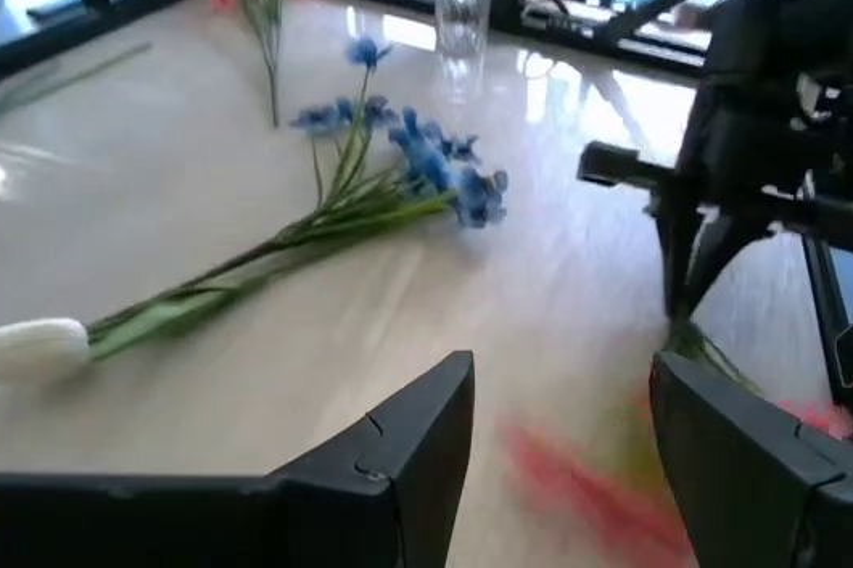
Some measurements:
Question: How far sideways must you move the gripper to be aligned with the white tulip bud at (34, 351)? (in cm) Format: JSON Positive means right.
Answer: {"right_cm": -24.4}

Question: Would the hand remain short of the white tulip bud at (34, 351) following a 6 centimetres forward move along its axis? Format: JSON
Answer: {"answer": true}

